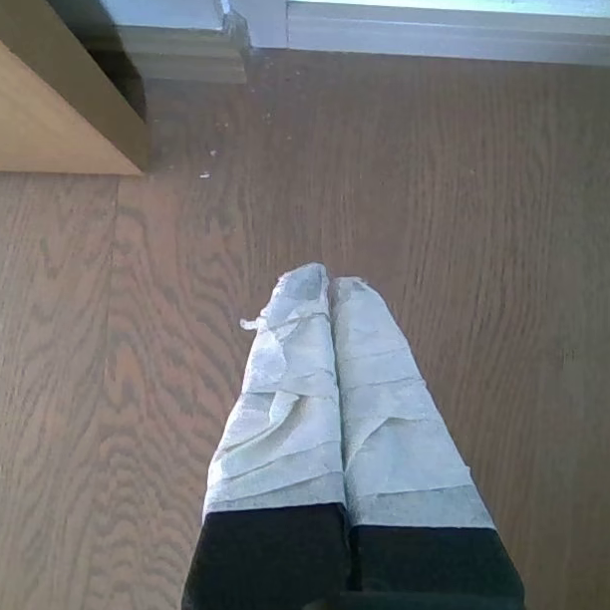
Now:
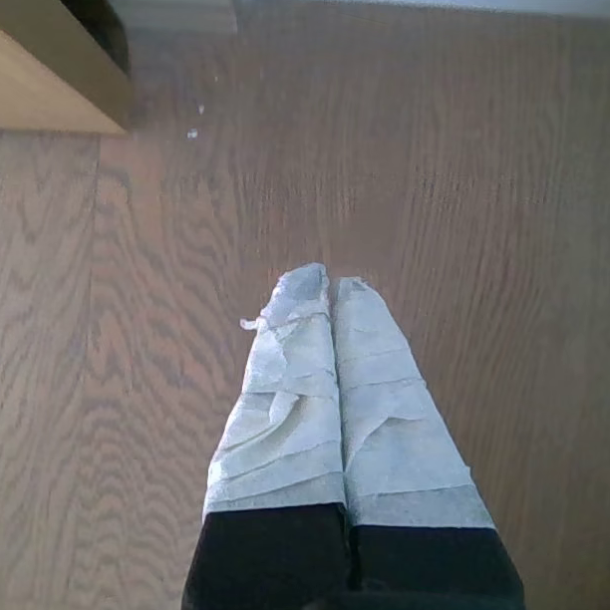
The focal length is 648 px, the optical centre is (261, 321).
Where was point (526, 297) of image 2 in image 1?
[524, 325]
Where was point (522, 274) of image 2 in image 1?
[519, 303]
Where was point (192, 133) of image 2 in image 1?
[205, 174]
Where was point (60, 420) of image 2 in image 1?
[77, 447]
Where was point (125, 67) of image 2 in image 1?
[142, 114]
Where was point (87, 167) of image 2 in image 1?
[106, 207]
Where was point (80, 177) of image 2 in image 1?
[99, 217]
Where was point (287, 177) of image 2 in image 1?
[293, 214]
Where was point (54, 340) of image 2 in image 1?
[72, 370]
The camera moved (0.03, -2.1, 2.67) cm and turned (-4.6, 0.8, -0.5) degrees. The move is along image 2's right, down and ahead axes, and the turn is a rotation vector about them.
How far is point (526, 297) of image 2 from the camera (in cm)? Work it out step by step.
Same point in image 1: (524, 325)
Lens distortion: small
Without the rotation = (524, 325) rotated by (4.6, -0.8, 0.5) degrees = (514, 275)
Shift in y = 275 - 297 = -22 px
Pixels from centre = 275 - 321 = -46 px
Depth = (focal length * move down - pixels from centre * move ahead) / shift = (648 * (-2.1) - (-46) * 2.67) / (-22) = (-1360.8 - (-122.82)) / (-22) = -1237.98 / (-22) = 56.3 cm
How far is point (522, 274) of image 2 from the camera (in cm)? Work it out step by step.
Same point in image 1: (519, 303)
Lens distortion: small
Without the rotation = (519, 303) rotated by (4.6, -0.8, 0.5) degrees = (510, 253)
Shift in y = 253 - 274 = -21 px
Pixels from centre = 253 - 321 = -68 px
Depth = (focal length * move down - pixels from centre * move ahead) / shift = (648 * (-2.1) - (-68) * 2.67) / (-21) = (-1360.8 - (-181.56)) / (-21) = -1179.24 / (-21) = 56.2 cm
